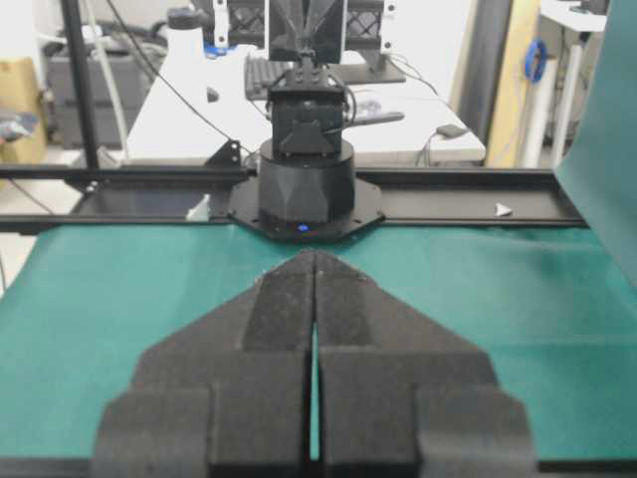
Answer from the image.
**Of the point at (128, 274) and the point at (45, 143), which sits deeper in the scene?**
point at (45, 143)

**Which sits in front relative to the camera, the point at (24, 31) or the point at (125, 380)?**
point at (125, 380)

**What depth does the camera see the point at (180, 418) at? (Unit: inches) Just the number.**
3.1

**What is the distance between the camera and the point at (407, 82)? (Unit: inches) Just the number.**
57.1

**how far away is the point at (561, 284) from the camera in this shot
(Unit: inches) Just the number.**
27.7

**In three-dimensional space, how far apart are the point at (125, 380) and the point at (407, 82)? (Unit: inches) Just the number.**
42.7

